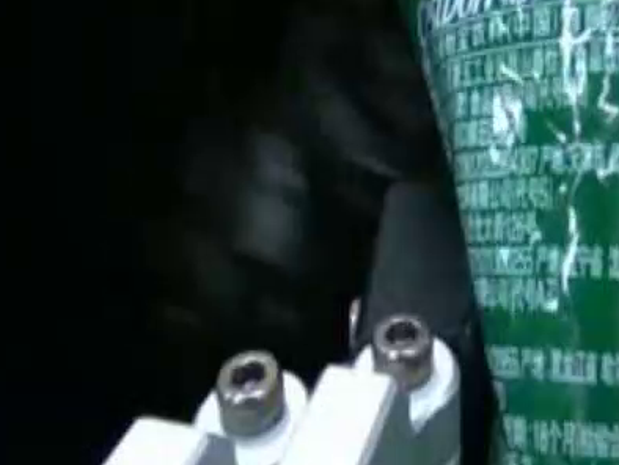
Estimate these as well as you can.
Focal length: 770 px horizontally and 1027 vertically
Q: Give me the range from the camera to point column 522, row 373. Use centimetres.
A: Approx. 8.8 cm.
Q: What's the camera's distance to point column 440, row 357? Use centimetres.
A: Approx. 8.9 cm.
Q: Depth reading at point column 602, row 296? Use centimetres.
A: Approx. 8.3 cm.
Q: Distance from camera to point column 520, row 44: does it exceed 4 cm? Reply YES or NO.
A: YES.
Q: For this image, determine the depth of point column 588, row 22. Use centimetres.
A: Approx. 8.3 cm.
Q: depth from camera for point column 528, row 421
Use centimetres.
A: Approx. 8.8 cm.
